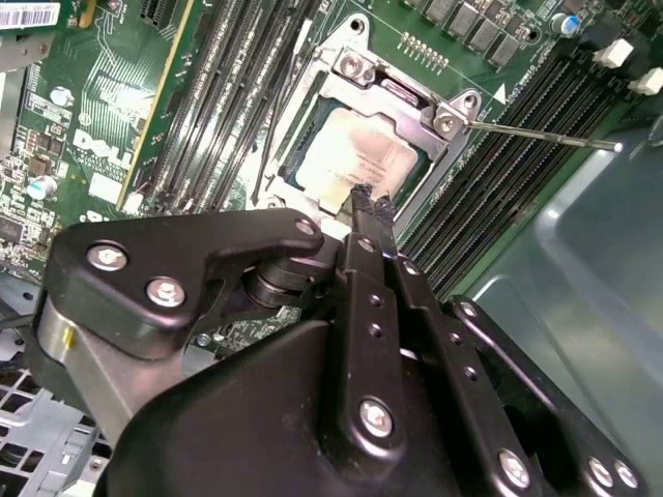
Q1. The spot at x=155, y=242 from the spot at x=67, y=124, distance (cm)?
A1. ~13.3 centimeters

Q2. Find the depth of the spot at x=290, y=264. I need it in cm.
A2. ~10.7 centimeters

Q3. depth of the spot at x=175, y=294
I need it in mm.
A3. ~71 millimeters

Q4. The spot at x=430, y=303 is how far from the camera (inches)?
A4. ~4.2 inches

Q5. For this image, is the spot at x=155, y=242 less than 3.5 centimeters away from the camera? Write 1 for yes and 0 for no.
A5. 0

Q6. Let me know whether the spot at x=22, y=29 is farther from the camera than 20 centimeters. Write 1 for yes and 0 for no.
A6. 0

